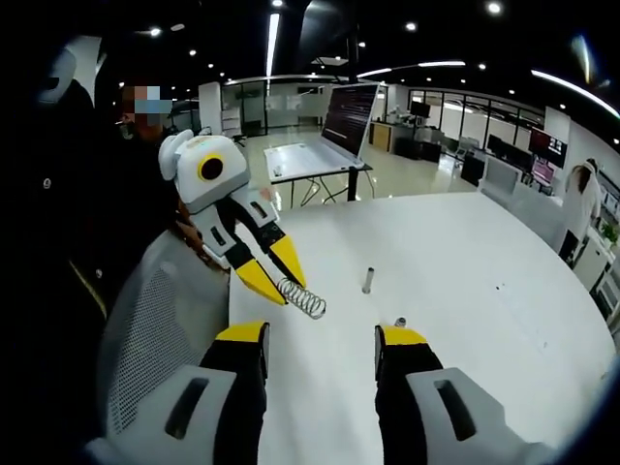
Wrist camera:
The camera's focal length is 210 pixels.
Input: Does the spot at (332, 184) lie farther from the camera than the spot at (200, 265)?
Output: yes
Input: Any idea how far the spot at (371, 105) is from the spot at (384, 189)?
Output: 8.1ft
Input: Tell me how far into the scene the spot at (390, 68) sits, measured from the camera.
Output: 13.2ft
